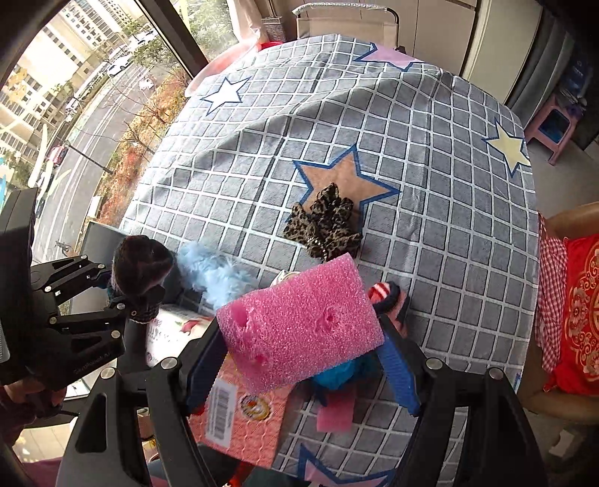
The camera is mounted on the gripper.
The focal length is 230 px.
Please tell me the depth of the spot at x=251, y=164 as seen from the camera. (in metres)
0.35
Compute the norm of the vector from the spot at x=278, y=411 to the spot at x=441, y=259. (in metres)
0.26
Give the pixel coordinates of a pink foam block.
x=300, y=318
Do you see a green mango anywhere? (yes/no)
No
